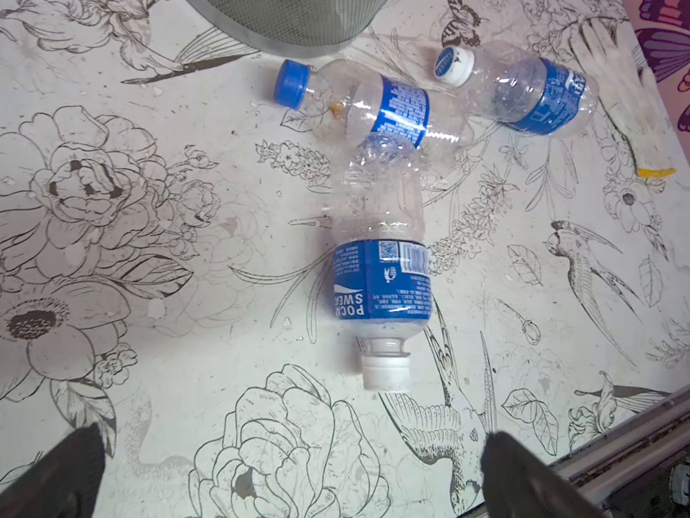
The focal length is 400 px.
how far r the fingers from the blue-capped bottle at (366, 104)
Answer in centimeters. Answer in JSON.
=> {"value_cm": 24.3}
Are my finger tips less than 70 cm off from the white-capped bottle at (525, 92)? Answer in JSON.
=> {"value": true}
